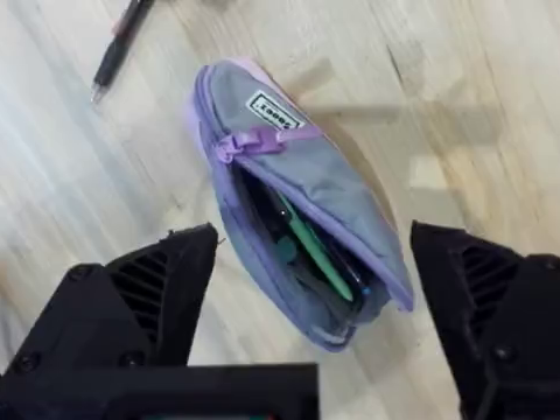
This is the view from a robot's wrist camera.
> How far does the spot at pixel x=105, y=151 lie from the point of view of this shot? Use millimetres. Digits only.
366
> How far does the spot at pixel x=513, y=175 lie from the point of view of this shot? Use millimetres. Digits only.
337
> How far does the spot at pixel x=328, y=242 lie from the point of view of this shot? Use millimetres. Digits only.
329
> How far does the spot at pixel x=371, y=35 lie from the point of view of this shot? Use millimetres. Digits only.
322
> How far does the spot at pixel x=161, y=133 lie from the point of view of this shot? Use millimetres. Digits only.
358
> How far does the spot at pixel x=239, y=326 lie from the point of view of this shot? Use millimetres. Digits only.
394
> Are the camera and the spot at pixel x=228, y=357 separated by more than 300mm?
Yes
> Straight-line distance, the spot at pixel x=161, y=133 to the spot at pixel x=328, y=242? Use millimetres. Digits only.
163
